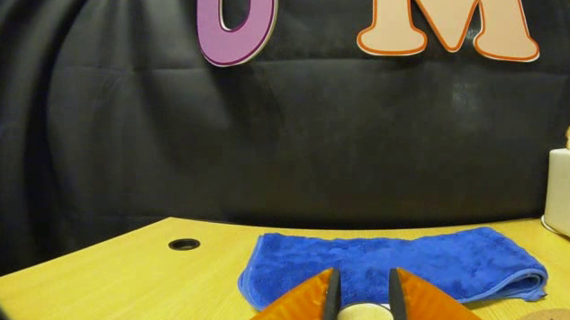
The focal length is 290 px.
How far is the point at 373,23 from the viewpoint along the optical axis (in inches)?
16.09

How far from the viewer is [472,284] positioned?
8.12 inches

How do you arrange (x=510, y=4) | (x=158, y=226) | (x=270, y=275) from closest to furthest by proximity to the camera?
1. (x=270, y=275)
2. (x=510, y=4)
3. (x=158, y=226)

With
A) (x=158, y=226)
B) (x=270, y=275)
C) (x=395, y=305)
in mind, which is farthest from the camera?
(x=158, y=226)

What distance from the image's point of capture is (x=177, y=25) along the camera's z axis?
0.541m

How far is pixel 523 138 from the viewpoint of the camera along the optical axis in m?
0.367

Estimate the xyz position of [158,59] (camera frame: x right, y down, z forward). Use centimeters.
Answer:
(-29.3, -23.8, 56.1)

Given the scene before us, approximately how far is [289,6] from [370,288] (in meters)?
0.510

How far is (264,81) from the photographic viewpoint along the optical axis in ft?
1.619

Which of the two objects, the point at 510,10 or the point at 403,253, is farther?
the point at 510,10

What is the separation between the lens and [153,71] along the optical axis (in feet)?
1.861

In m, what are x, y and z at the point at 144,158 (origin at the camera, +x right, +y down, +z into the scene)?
(-0.318, 0.000, 0.592)

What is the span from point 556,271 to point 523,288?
0.083m

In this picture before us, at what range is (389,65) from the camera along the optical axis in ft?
1.392

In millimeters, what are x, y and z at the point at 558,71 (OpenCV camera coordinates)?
(486, -189, 323)

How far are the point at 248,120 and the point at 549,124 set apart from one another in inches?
21.77

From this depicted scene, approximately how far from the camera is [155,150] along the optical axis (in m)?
0.584

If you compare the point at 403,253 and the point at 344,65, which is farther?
the point at 344,65

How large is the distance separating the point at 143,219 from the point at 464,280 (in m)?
0.636

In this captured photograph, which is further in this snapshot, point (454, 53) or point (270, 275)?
point (454, 53)

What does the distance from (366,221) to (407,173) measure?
0.397 feet

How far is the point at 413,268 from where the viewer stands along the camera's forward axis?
0.254 metres

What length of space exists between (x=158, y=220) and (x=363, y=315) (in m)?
0.592
